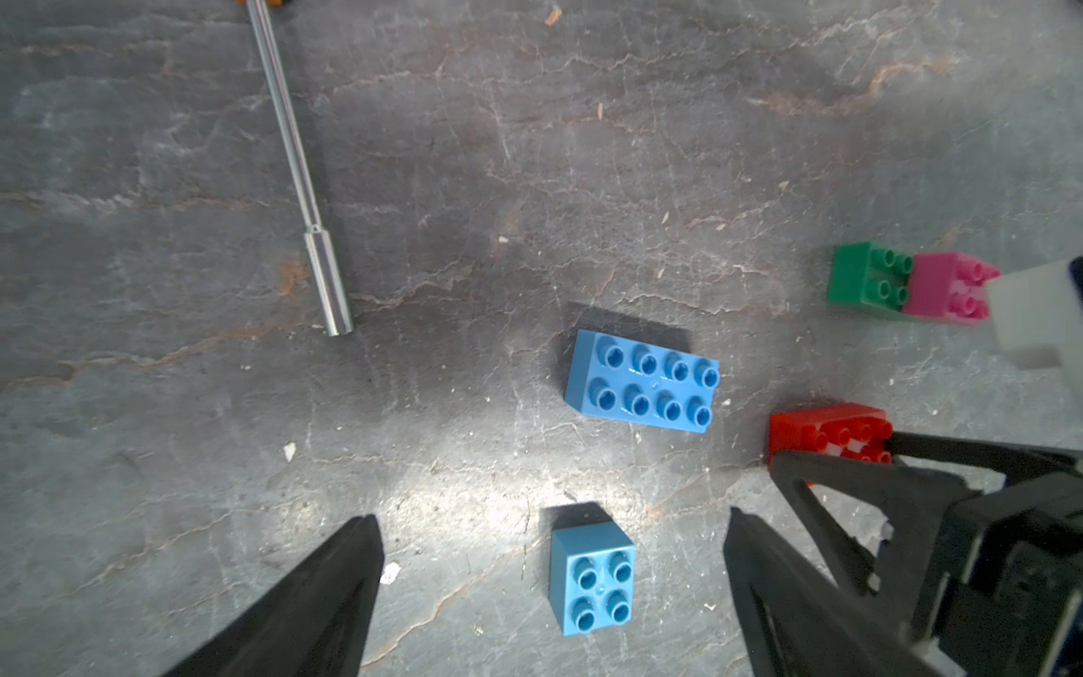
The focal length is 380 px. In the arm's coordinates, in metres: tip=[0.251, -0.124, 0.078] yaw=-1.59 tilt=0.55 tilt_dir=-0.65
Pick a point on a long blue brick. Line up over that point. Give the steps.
Long blue brick: at (642, 381)
Spot straight below the gripper: (491, 453)
Error right in the picture ≈ 0.059 m
Error up in the picture ≈ 0.028 m
Picture right, in the arm's axes = (cos(yaw), sin(yaw)) = (cos(-1.59), sin(-1.59)) = (-0.019, -1.000)
Picture up, in the arm's axes = (-sin(yaw), cos(yaw)) = (1.000, -0.019)
Move = error right × picture right + error up × picture up = 0.059 × (-0.019, -1.000) + 0.028 × (1.000, -0.019) = (0.027, -0.060) m
New position = tip + move = (0.251, -0.124) + (0.027, -0.060) = (0.278, -0.184) m
Length of the move = √(0.027² + (-0.060)²) = 0.066 m
Lined up already (within 0.02 m)? 0.066 ≥ 0.02, so no
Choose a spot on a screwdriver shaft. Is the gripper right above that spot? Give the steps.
Screwdriver shaft: at (299, 170)
Spot straight below the gripper: (491, 453)
Error right in the picture ≈ -0.065 m
Error up in the picture ≈ 0.099 m
Picture right, in the arm's axes = (cos(yaw), sin(yaw)) = (cos(-1.59), sin(-1.59)) = (-0.019, -1.000)
Picture up, in the arm's axes = (-sin(yaw), cos(yaw)) = (1.000, -0.019)
Move = error right × picture right + error up × picture up = -0.065 × (-0.019, -1.000) + 0.099 × (1.000, -0.019) = (0.100, 0.063) m
New position = tip + move = (0.251, -0.124) + (0.100, 0.063) = (0.351, -0.061) m
Length of the move = √(0.100² + 0.063²) = 0.118 m
Lined up (within 0.02 m)? 0.118 ≥ 0.02, so no
